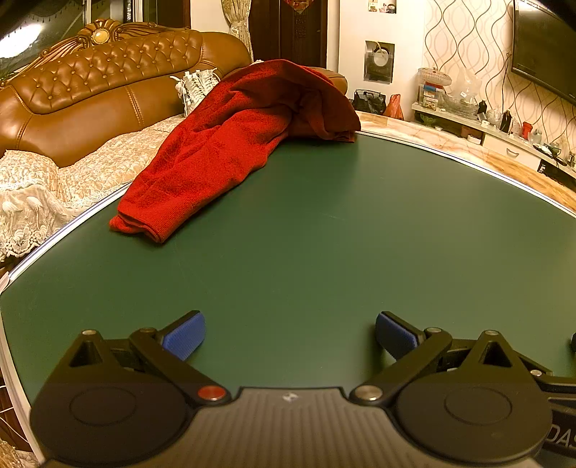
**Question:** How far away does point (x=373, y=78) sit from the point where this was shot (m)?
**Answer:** It's 1.855 metres away.

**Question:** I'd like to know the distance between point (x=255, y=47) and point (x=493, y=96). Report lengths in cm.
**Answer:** 231.7 centimetres

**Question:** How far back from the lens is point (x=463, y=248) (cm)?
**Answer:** Looks like 20.9 centimetres.

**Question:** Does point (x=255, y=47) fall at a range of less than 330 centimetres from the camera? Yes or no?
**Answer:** yes

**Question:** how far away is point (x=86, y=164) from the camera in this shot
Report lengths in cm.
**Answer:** About 63.6 centimetres.

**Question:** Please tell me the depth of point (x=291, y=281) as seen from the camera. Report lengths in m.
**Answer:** I'd say 0.178 metres.

